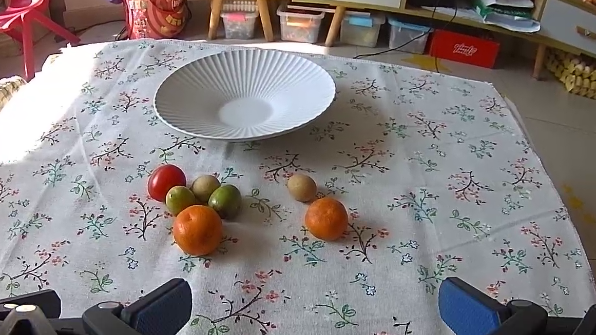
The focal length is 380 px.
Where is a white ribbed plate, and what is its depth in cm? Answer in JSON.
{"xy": [236, 94], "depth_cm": 46.6}
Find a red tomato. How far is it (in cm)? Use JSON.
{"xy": [165, 178], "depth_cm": 33.0}
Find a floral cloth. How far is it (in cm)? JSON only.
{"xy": [444, 189], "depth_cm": 38.6}
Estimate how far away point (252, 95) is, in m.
0.468
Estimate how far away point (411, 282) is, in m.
0.302
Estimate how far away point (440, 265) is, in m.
0.317
